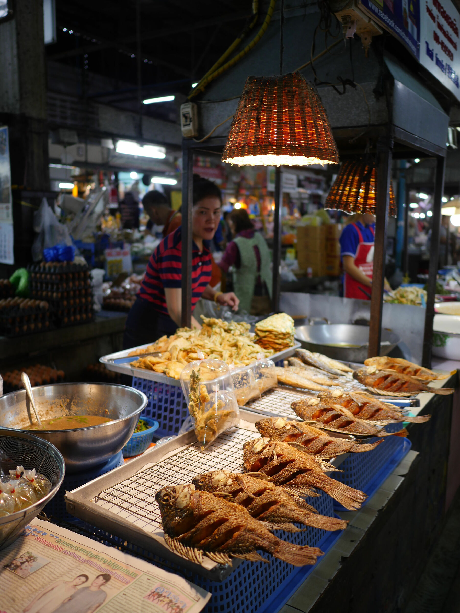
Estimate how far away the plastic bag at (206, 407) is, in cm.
128.4
